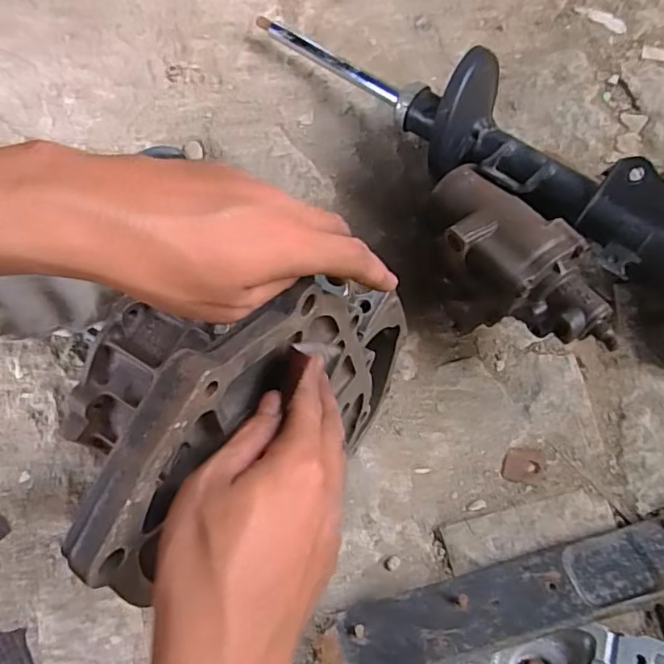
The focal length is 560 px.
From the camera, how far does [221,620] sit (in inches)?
7.58

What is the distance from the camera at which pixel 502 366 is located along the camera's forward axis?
64.2 cm

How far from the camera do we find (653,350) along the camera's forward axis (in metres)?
0.628

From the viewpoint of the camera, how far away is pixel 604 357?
64.3cm

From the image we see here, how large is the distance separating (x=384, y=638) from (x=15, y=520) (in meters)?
0.423

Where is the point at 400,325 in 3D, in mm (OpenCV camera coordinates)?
(67, -6, 545)

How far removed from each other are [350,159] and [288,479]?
0.579 meters

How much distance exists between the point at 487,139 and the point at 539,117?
14.9cm

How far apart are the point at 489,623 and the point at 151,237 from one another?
500mm

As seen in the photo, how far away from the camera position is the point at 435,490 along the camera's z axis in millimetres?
621

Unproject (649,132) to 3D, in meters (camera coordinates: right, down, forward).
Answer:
(0.402, -0.252, 0.706)

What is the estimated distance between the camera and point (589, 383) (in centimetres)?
64.0

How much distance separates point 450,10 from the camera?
779 mm

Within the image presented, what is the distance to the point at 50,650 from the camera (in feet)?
1.942

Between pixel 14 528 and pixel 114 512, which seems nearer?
pixel 114 512

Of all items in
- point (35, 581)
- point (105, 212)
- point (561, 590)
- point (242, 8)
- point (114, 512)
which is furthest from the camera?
point (242, 8)

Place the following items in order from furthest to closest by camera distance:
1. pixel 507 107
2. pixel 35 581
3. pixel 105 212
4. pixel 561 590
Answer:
pixel 507 107 → pixel 35 581 → pixel 561 590 → pixel 105 212

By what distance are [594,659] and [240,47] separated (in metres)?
0.838

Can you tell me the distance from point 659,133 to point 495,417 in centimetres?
42.3

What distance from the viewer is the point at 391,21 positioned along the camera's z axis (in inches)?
30.78

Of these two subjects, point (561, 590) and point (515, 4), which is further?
point (515, 4)

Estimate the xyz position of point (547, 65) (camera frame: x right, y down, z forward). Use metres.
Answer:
(0.287, -0.354, 0.743)

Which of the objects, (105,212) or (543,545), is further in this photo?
(543,545)
